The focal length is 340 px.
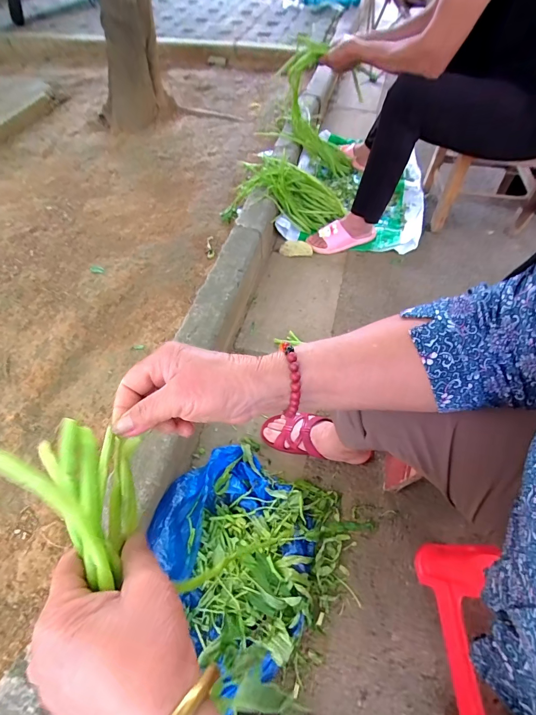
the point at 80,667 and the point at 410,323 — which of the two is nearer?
the point at 80,667

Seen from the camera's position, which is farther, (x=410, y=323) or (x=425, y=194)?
(x=425, y=194)

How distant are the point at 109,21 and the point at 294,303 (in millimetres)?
1296

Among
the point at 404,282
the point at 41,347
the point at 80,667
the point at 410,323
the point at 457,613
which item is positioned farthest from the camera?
the point at 404,282

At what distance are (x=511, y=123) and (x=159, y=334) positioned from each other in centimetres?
103.5

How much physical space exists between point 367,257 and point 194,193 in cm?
67.8

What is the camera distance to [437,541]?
25.60 inches

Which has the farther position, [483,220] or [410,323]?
[483,220]

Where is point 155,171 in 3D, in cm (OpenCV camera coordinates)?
(-45.4, -75.0, 136.1)

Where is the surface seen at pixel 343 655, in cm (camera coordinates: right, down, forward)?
(12.6, 50.2, 56.8)

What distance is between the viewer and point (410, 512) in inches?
26.83

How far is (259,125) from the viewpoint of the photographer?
58.56 inches

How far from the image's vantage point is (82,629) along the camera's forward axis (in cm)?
17.9

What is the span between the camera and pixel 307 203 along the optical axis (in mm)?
1131

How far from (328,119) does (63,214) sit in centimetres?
139.9

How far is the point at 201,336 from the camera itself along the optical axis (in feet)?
2.52

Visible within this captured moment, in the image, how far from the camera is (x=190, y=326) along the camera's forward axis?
779 millimetres

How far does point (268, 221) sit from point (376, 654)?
1.04m

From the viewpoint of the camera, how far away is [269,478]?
714 mm

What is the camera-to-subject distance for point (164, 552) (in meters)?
0.57

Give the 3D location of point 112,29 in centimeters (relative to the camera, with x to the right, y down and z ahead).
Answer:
(-58.4, -122.8, 126.6)

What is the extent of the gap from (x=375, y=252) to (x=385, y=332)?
2.980 feet

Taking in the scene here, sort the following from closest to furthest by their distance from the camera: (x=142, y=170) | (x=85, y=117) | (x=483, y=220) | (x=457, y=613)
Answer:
(x=457, y=613)
(x=483, y=220)
(x=142, y=170)
(x=85, y=117)
